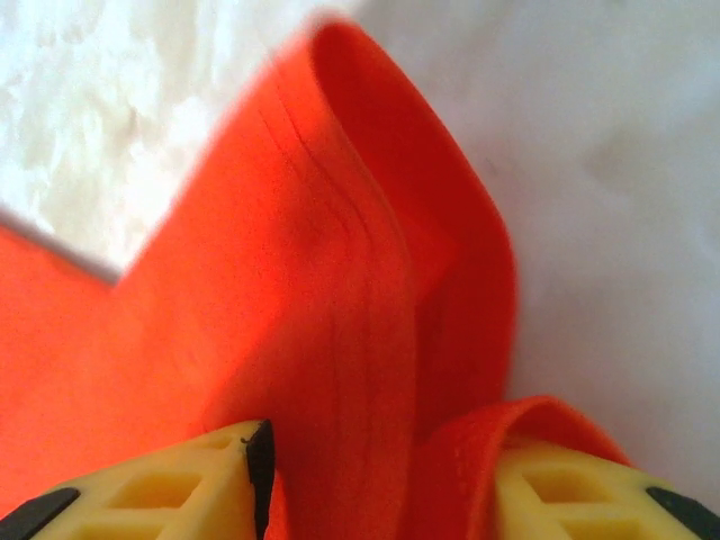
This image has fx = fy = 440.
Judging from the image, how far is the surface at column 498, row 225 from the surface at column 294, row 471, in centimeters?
7.0 centimeters
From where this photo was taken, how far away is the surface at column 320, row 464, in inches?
3.7 inches
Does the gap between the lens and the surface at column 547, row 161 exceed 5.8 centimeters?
Yes
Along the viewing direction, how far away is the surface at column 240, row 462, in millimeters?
73 millimeters
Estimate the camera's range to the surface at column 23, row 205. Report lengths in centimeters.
22.8 centimeters
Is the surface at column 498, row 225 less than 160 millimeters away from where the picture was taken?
Yes
